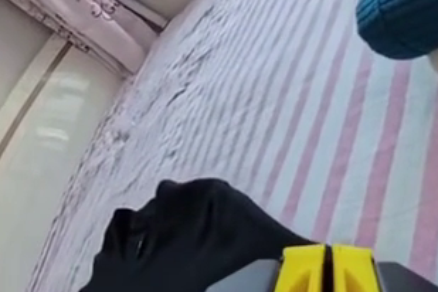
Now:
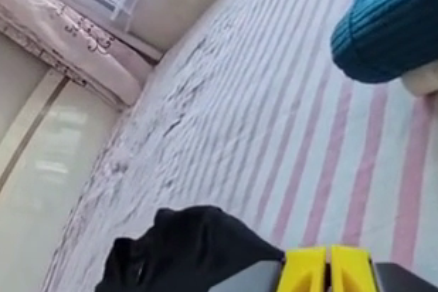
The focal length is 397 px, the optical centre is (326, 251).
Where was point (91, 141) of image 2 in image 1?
[93, 107]
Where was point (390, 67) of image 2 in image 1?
[419, 42]
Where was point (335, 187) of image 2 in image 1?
[351, 167]
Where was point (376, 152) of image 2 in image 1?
[397, 132]
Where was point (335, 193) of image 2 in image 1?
[351, 173]
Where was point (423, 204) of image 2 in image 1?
out of view
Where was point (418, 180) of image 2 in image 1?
out of view
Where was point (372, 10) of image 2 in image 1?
out of view
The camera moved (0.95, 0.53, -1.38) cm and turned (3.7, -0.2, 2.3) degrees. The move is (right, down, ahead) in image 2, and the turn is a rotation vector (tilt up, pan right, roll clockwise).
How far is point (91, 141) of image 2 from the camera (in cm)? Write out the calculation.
Match in image 1: (93, 107)
Lens distortion: too large to triangulate
Estimated depth ≈ 217.2 cm
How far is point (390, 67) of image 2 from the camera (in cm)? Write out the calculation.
Match in image 1: (419, 42)
Lens distortion: too large to triangulate
Estimated depth ≈ 21.7 cm
